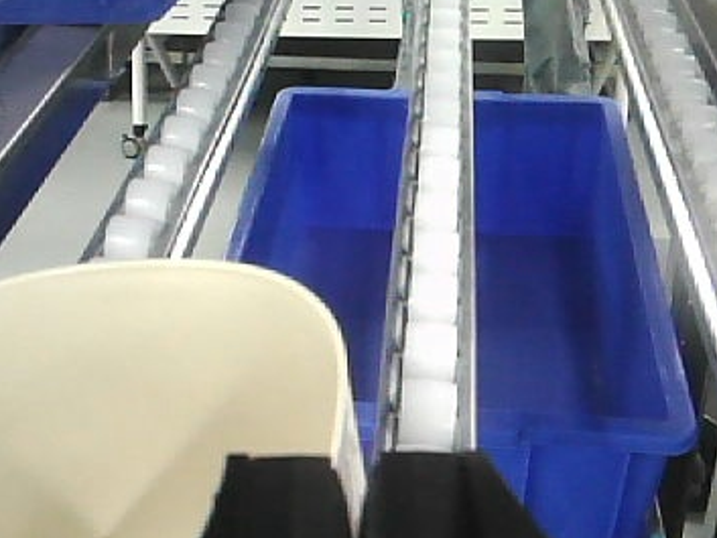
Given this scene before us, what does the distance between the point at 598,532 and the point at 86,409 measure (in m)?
0.528

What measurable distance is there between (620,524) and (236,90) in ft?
1.348

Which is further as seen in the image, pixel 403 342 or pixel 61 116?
pixel 61 116

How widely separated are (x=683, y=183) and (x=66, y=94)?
35.6 centimetres

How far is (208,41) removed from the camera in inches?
28.14

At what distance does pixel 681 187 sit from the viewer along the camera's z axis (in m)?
0.545

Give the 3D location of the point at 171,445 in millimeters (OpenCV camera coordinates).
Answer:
(-58, 54, 310)

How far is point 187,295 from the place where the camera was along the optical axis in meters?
0.280

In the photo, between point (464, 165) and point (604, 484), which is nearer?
point (464, 165)

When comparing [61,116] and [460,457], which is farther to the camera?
[61,116]

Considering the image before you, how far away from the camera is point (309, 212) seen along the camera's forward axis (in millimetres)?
1184

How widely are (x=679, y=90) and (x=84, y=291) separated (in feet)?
1.480

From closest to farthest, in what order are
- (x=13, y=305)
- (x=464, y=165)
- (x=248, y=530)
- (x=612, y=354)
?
(x=248, y=530) → (x=13, y=305) → (x=464, y=165) → (x=612, y=354)

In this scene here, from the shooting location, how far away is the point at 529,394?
38.29 inches

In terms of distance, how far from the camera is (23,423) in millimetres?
291

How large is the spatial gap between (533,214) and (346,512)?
1086 millimetres

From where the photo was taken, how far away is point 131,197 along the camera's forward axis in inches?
20.47

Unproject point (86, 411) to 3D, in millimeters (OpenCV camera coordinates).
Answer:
(-81, 42, 298)

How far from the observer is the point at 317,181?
1169mm

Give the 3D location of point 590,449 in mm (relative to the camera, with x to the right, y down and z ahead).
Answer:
(157, 123, 688)

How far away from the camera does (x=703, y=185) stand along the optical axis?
532 mm

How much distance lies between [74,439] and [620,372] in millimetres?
650

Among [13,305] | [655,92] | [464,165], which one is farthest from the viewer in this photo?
[655,92]
